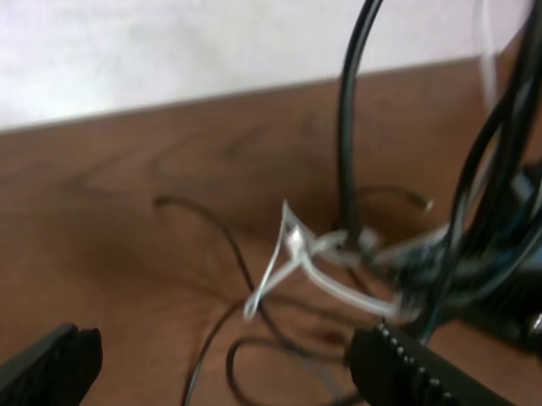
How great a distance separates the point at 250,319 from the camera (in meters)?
0.403

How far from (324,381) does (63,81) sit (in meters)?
0.432

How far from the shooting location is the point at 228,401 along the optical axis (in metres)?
0.354

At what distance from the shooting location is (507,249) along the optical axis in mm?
172

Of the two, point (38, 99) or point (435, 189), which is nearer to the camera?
point (38, 99)

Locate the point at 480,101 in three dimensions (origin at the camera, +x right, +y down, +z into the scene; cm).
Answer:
(38.0, -18.6, 76.1)

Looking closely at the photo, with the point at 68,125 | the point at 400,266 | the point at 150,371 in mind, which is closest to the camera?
the point at 400,266

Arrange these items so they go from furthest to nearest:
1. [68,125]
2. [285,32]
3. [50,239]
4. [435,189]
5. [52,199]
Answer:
1. [435,189]
2. [285,32]
3. [68,125]
4. [52,199]
5. [50,239]

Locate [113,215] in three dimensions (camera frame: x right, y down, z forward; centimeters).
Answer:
(-17.6, 1.4, 42.3)

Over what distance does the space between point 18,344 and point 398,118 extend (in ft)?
1.996

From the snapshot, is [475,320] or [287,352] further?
[287,352]

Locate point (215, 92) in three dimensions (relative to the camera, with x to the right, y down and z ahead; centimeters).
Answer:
(-8.3, -16.1, 57.1)

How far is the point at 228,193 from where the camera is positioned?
1.592 ft

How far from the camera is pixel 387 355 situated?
90 millimetres

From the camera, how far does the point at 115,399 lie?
0.326m

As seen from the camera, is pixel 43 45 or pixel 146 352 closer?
pixel 146 352

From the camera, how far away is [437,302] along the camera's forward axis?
171 mm

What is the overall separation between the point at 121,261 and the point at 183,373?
0.130 m

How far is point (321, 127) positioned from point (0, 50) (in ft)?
1.375

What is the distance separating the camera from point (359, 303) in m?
0.450

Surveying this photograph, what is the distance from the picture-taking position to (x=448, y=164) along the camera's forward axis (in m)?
0.633

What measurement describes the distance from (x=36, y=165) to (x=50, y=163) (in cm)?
1.5

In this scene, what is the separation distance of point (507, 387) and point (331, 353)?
7.77 inches
